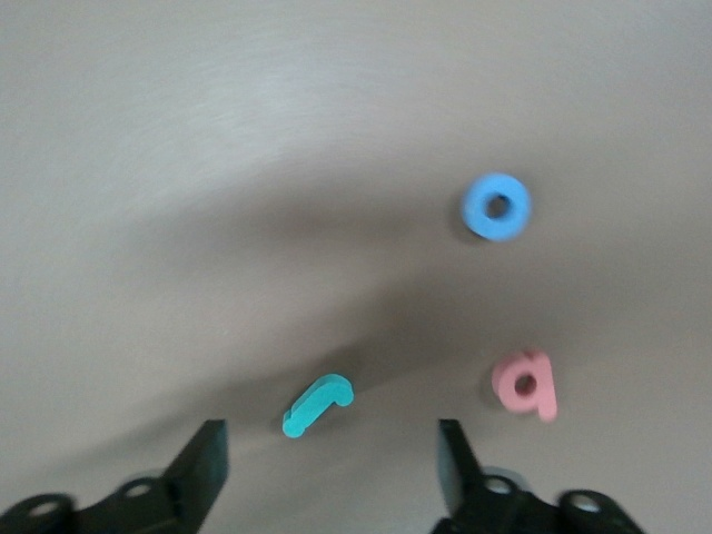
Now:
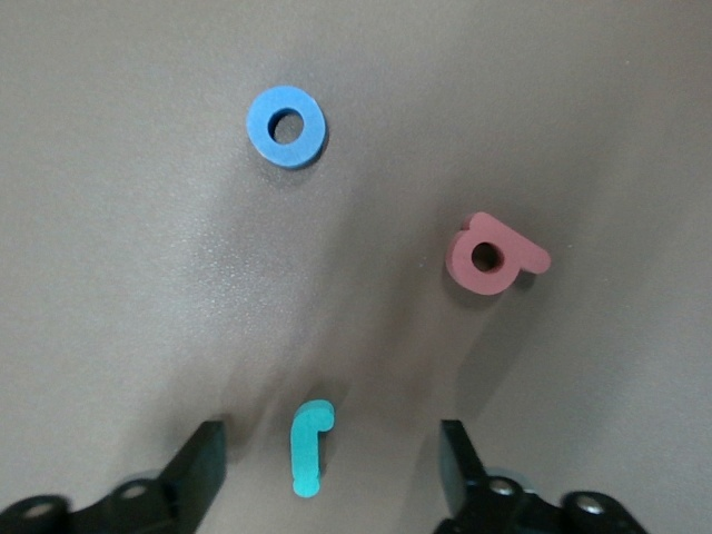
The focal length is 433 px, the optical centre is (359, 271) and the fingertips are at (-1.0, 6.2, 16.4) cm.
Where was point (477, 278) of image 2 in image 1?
[510, 396]
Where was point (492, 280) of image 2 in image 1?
[517, 403]
